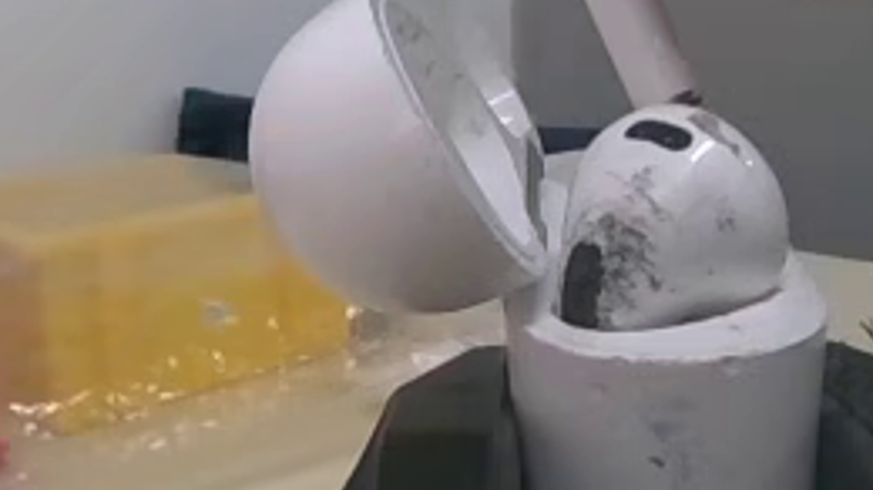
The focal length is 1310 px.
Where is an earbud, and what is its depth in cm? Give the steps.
Pixel: (676, 206)
Edge pixels: (565, 218), (784, 218)
Size in the image = 784 - 565 = 219 px
Physical size ≈ 1.3 cm
Distance from the camera = focal length * physical size / size in the image = 1310 * 1.3 / 219 = 7.8 cm
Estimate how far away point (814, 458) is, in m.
0.082
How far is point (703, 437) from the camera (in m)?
0.076
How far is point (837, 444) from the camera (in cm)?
8.0
